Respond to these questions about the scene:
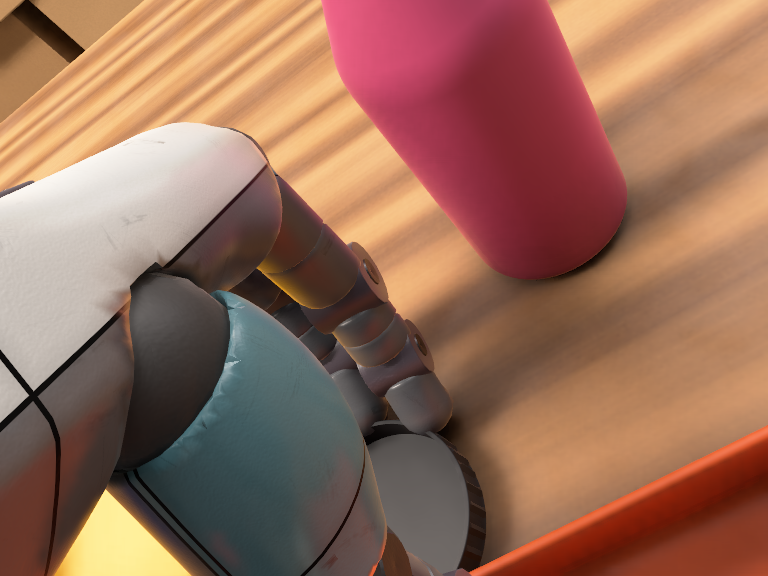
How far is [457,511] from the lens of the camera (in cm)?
20.9

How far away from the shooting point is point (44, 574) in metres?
0.078

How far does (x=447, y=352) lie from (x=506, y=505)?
0.202 feet

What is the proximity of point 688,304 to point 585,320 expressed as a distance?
32mm

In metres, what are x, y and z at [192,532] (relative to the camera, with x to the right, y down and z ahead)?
(-0.028, 0.036, 0.098)

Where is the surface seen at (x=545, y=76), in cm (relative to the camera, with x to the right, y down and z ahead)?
(4.4, -5.7, 17.8)

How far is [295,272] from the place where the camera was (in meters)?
0.177

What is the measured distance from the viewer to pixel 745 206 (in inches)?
8.37

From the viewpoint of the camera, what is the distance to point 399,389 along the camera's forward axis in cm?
21.1

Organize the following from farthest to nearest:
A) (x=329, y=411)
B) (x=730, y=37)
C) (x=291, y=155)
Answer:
(x=291, y=155) → (x=730, y=37) → (x=329, y=411)

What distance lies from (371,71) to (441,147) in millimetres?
29

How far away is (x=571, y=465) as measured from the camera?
20.0 centimetres

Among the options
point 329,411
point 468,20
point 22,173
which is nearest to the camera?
point 329,411

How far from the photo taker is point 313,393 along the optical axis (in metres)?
0.105

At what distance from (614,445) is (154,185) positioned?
152 millimetres

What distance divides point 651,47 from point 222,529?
254mm

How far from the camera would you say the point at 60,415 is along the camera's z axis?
0.246 feet

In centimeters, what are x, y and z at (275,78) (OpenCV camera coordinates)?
(-7.0, -13.5, 42.7)

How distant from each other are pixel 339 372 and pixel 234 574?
0.128 metres

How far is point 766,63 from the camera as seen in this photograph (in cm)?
23.5

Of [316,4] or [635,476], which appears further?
[316,4]

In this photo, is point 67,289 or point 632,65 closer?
point 67,289

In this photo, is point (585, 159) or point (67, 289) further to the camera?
point (585, 159)
